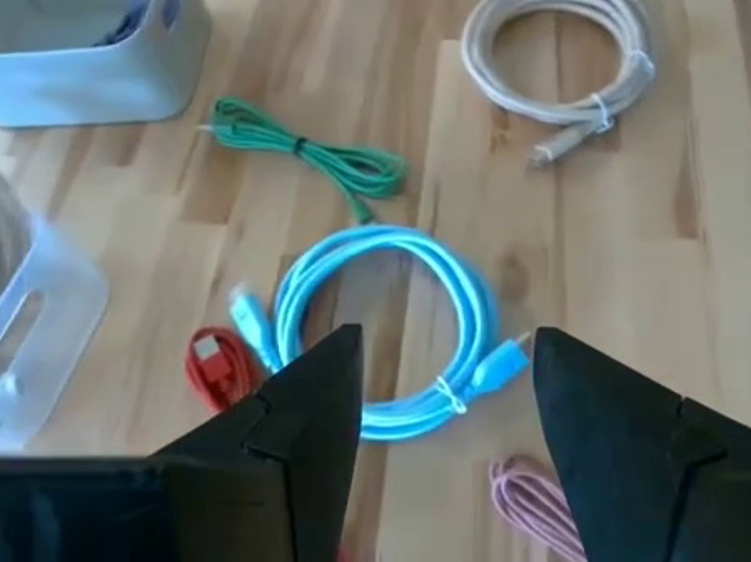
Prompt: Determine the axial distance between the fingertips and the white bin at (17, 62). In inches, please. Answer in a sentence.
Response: The axial distance from the jaws to the white bin at (17, 62) is 11.4 inches.

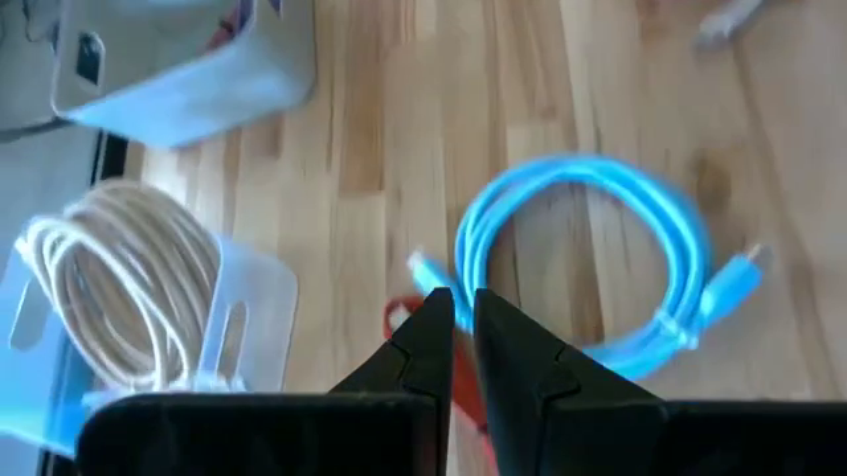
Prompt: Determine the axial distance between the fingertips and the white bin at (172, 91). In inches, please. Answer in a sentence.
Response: The axial distance from the jaws to the white bin at (172, 91) is 9.1 inches.

